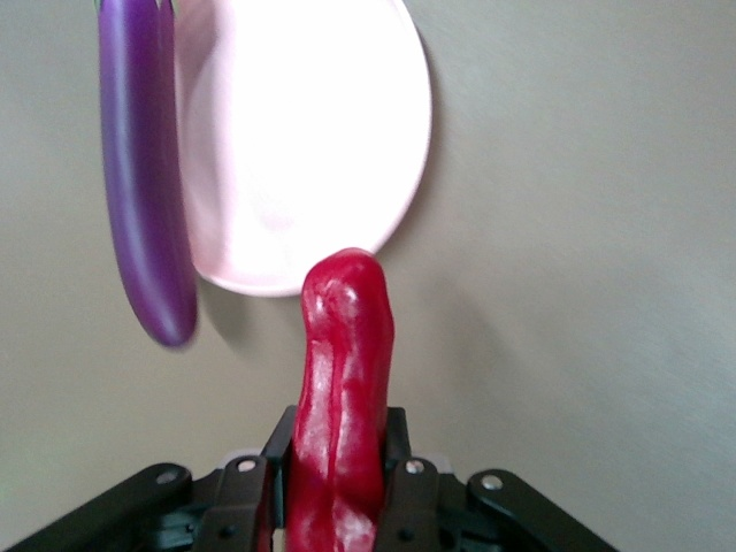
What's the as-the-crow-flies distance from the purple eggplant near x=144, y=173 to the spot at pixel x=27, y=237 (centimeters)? 18.8 cm
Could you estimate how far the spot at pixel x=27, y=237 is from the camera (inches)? 13.7 in
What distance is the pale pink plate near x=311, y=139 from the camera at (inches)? 10.2 in
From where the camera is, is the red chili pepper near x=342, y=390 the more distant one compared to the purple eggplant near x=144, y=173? no
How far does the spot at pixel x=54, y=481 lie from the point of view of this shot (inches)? 15.4 in
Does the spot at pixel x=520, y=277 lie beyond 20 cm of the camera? yes
